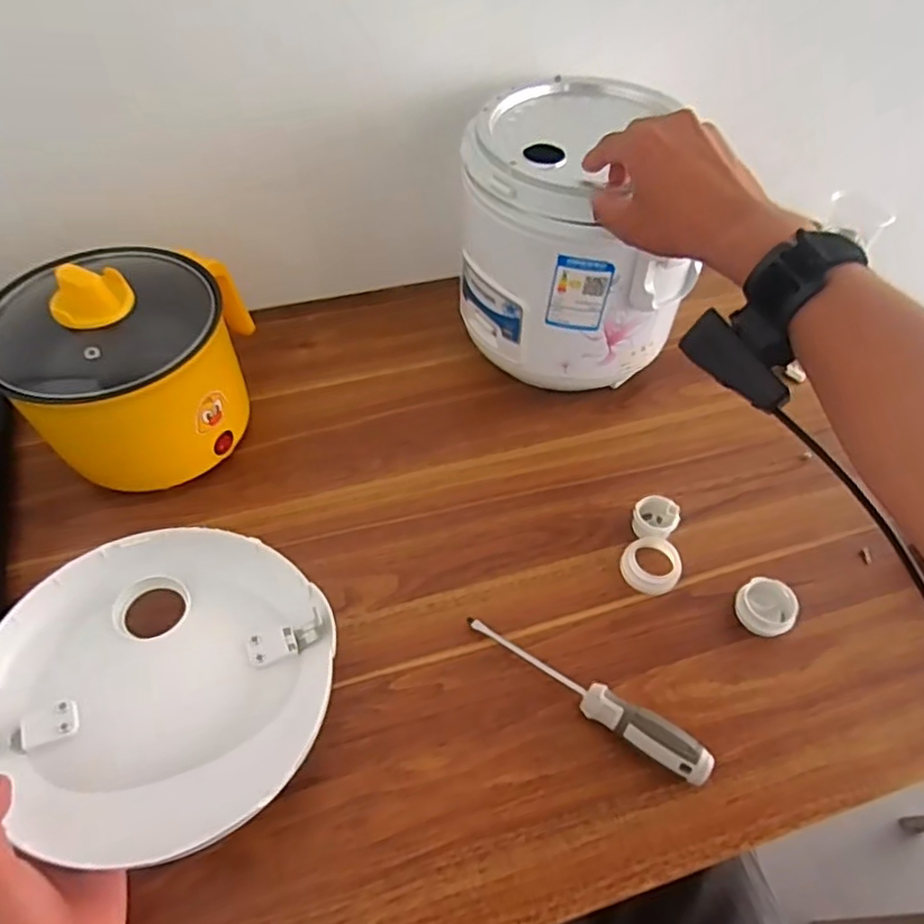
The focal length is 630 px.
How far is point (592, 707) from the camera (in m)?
0.417
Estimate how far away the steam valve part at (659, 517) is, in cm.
51.2
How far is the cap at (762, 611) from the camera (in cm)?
47.5
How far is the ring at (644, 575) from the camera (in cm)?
49.5
